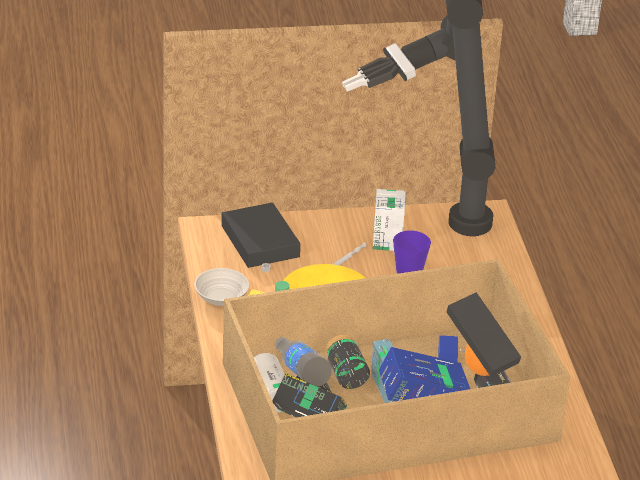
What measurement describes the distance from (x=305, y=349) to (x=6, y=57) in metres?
2.824

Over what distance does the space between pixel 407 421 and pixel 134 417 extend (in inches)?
54.11

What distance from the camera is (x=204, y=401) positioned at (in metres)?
5.262

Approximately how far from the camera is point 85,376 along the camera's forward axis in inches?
209.54

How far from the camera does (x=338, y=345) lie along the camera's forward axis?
4254 mm

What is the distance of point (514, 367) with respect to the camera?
432.3 centimetres

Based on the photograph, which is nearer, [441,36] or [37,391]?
[441,36]

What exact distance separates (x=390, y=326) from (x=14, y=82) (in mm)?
2487

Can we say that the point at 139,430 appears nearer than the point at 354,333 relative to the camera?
No

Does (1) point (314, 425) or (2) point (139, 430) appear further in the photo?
(2) point (139, 430)

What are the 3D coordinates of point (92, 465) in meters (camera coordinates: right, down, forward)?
(-0.558, 0.553, 5.047)

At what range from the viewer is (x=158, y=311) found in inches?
218.83

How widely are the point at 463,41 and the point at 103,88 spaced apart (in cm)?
226.9

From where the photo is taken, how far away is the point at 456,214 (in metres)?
4.718

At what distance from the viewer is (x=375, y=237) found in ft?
15.195

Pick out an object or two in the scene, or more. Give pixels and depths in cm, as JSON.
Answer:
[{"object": "box", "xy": [260, 235], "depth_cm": 461.0}, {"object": "cup", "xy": [410, 251], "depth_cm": 459.8}]

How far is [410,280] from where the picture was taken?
430.4 centimetres

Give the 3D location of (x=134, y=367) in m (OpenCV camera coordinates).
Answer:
(-0.484, 0.332, 5.361)
